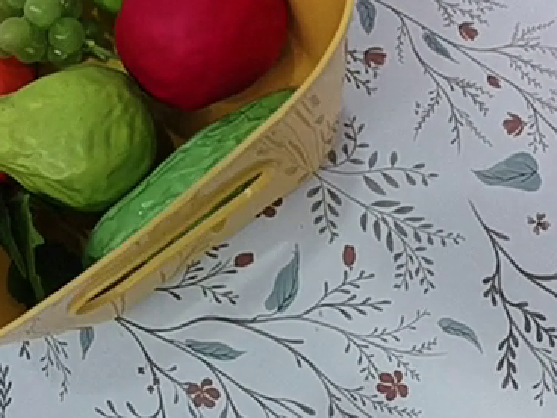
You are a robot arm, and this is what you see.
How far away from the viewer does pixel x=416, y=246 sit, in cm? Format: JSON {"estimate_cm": 23.1}
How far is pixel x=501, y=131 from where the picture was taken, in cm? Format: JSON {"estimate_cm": 23.6}
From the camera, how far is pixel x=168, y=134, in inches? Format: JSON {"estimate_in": 9.5}
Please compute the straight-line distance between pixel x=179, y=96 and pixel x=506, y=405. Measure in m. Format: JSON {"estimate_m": 0.199}
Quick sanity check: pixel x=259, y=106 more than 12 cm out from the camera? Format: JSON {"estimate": true}
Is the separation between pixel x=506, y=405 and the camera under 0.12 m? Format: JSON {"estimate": false}
